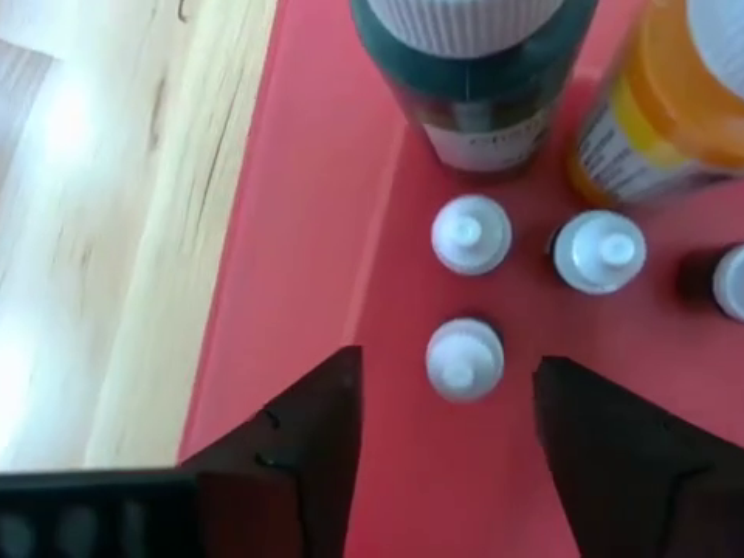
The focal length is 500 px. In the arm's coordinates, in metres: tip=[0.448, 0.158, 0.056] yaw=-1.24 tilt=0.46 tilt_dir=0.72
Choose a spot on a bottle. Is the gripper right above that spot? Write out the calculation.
Bottle: pixel (464, 354)
Where the gripper would land: (455, 371)
Error right in the image ≈ 0.003 m
Error up in the image ≈ 0.004 m
Image right, in the arm's axes = (cos(yaw), sin(yaw)) = (cos(-1.24), sin(-1.24)) = (0.325, -0.946)
Image up, in the arm's axes = (-sin(yaw), cos(yaw)) = (0.946, 0.325)
Move = error right * image right + error up * image up = 0.003 * (0.325, -0.946) + 0.004 * (0.946, 0.325) = (0.005, -0.002) m
Goal = tip + move = (0.448, 0.158) + (0.005, -0.002) = (0.453, 0.156) m
Distance to move = sqrt(0.005^2 + (-0.002)^2) = 0.005 m
Lined up (within 0.02 m)? 0.005 < 0.02, so yes
